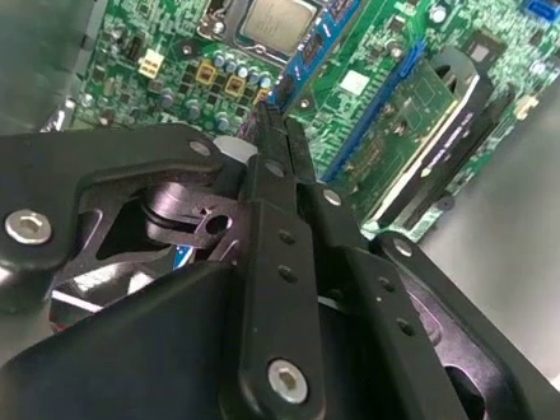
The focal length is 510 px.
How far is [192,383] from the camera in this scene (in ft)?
0.22

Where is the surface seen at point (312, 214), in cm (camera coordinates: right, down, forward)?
(0.8, 0.1, 12.5)

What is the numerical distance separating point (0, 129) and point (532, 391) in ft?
0.66

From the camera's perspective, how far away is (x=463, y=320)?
11.2cm

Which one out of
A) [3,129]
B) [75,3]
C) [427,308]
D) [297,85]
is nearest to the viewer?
[427,308]

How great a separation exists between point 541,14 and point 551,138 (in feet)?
0.22

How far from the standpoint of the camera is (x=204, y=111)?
299 millimetres

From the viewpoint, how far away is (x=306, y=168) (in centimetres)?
14.6

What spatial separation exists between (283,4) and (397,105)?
0.08m

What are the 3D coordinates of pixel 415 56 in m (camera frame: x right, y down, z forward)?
(0.071, -0.081, 0.265)

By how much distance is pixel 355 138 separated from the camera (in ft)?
0.98

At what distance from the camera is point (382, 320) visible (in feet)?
0.29

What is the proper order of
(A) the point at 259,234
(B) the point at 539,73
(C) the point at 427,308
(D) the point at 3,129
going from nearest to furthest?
(A) the point at 259,234, (C) the point at 427,308, (D) the point at 3,129, (B) the point at 539,73

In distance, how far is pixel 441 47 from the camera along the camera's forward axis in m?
0.28

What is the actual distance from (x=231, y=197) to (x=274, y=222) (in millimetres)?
25

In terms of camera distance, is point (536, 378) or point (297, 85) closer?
point (536, 378)

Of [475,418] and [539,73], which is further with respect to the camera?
[539,73]

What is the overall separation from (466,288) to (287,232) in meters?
0.24

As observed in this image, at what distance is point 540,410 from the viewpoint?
0.312 ft

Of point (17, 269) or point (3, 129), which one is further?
point (3, 129)

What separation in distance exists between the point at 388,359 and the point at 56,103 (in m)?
0.26

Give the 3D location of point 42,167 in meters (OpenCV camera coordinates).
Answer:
(-0.041, -0.007, 0.083)

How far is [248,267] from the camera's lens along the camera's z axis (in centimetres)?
8.5
